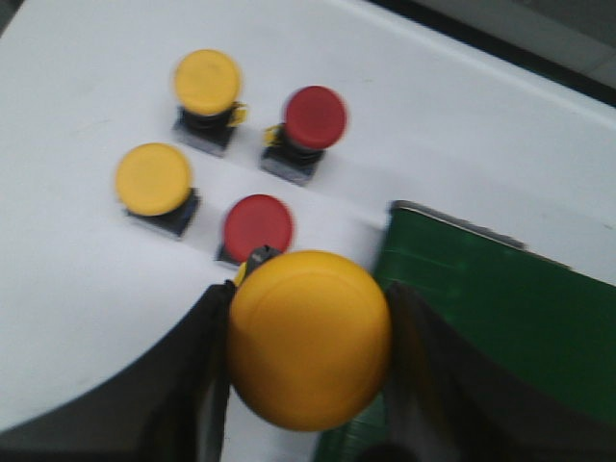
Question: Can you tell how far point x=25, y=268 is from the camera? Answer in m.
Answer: 0.289 metres

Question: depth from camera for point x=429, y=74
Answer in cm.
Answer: 38.2 centimetres

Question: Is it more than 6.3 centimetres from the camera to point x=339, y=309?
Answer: yes

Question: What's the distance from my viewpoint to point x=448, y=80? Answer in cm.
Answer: 38.3 centimetres

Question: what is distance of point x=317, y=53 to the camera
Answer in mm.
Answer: 367 millimetres

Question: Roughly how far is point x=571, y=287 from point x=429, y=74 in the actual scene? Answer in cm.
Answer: 19.4 centimetres

